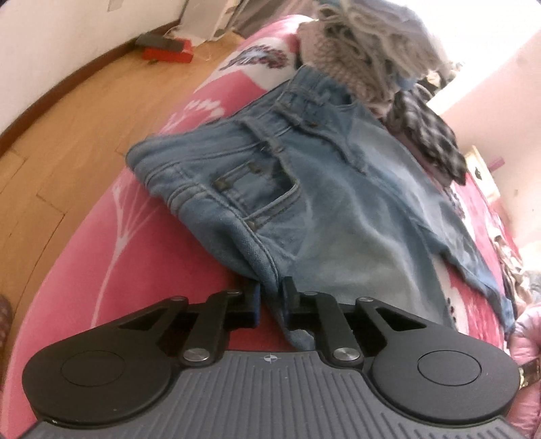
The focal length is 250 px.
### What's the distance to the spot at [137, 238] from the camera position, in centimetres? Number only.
15.4

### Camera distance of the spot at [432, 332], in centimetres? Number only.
6.1

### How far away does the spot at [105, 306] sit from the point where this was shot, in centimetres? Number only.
12.6

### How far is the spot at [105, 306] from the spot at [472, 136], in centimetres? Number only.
227.4

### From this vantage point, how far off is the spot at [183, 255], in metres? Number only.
0.162

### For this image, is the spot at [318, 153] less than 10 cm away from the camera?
Nope

